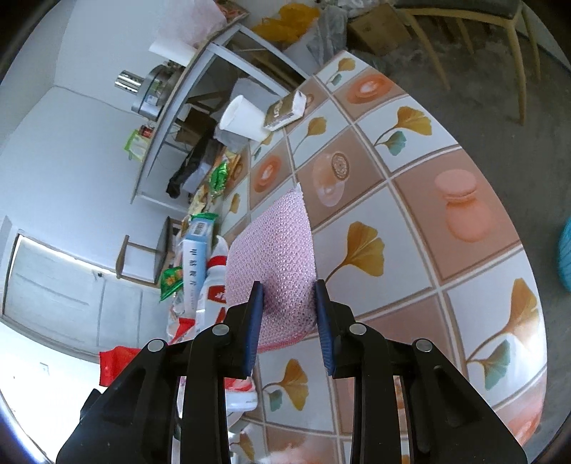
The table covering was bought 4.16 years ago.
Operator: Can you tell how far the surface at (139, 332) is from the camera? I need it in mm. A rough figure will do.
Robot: About 1621 millimeters.
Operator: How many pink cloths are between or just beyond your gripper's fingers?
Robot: There is one pink cloth there.
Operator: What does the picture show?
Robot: Your black gripper is over a pink cloth on a table with a leaf-patterned covering, with bottles, boxes and other clutter along the table's far side.
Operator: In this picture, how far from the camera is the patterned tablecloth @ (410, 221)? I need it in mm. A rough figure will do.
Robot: About 156 millimeters.
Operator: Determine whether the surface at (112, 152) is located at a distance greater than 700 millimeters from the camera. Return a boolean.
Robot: True
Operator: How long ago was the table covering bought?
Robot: The table covering was bought 4.16 years ago.
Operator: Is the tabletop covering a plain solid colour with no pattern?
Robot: No, it's patterned.
